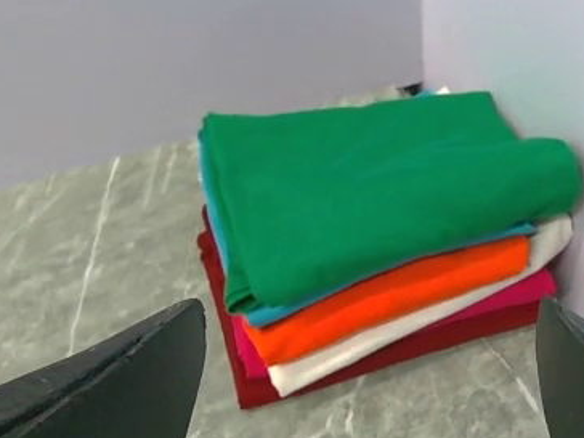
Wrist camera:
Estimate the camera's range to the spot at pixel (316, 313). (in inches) 17.8
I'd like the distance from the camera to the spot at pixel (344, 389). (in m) 0.507
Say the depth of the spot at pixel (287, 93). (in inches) 28.7
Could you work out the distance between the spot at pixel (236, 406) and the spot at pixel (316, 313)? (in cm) 12.0
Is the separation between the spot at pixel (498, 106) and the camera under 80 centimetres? Yes.
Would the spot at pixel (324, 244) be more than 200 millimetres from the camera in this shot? Yes.
